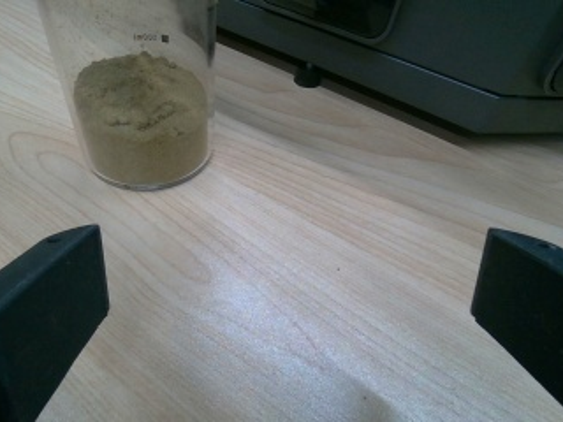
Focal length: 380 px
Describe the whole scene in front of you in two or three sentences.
I'm looking down at a pale wood-grain surface, with my two dark gripper fingers coming in from the left and right edges. At the upper left is a clear cylindrical container holding a greenish-brown powder. Along the top right is the lower part of a dark grey, boxy object with a small black foot.
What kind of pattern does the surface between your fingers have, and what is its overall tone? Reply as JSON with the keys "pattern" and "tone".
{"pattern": "wood grain", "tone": "light"}
Please report the distance between the lens and the jar @ (x=138, y=94). Give it in mm. Reply in plain English.
108 mm from the camera.
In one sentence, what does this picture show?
A clear container partly filled with greenish-brown powder stands on a light wooden surface near a dark appliance-like object, with my two dark gripper fingers at the sides.
Checking: how far is the surface at (x=299, y=357) from my camera right now (mm)? Reply in plain English.
The surface at (x=299, y=357) sits about 99 mm away.
does the camera sit more than 100 mm from the surface at (x=307, y=134)
Yes or no?
Yes
